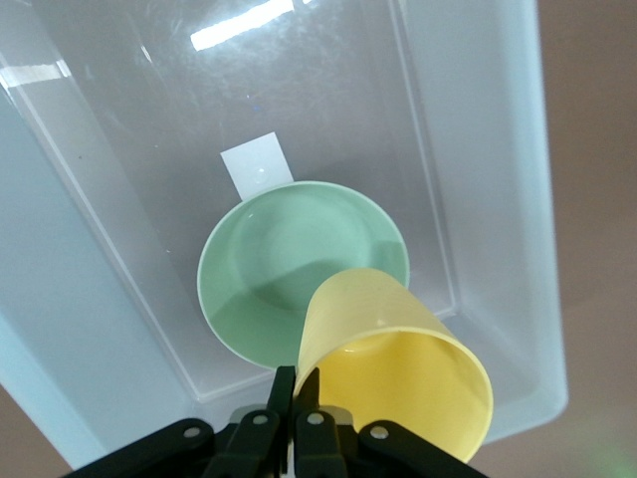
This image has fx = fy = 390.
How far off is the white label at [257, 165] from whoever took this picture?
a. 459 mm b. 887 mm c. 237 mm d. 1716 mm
c. 237 mm
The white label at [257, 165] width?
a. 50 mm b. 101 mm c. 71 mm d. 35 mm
d. 35 mm
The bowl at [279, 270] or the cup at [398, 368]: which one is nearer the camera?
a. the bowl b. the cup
b. the cup
